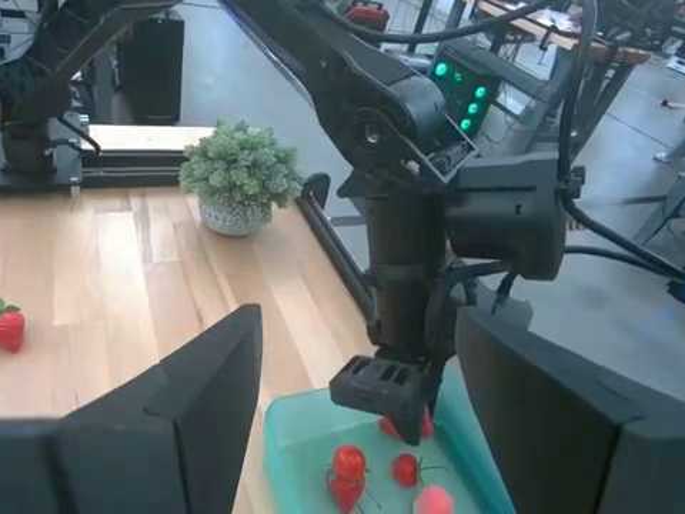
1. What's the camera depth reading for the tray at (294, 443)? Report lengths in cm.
41.4cm, roughly.
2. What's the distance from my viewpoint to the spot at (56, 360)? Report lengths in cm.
Its depth is about 41.1cm.
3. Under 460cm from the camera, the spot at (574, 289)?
yes
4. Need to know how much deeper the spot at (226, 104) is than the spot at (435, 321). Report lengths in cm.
by 271.8cm
